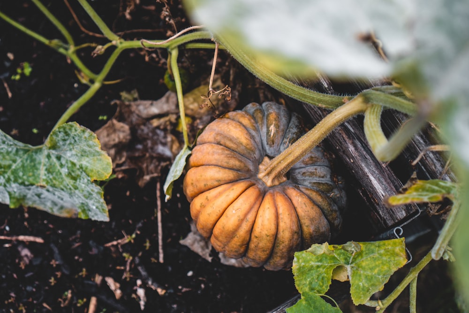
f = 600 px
Tell which is farther away: the small stick at column 159, row 223 or the weathered wood plank at column 365, row 170. -> The small stick.
Actual length of the small stick at column 159, row 223, please. -> 150 mm.
Would a ruler show the pumpkin at column 251, row 199 as wider than 100 mm? -> Yes.
Teleop here, how wide is the plant stalk at column 282, row 81 so I can set the jaws? -> 18 mm.
Looking at this photo, what's the depth of the plant stalk at column 282, row 81? -> 818 mm.
Roughly how long would you say the green leaf at column 355, row 263 is? -> 152 mm.
